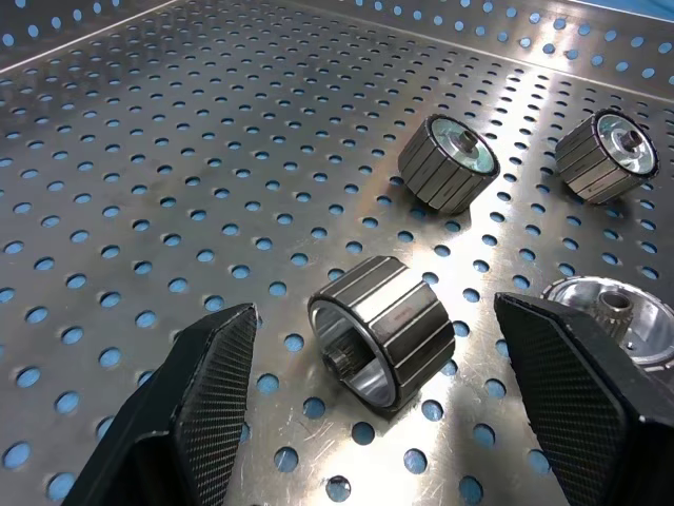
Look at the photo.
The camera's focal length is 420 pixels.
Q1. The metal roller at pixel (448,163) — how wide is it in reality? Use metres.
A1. 0.034 m.

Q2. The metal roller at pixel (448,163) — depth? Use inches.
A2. 6.0 in.

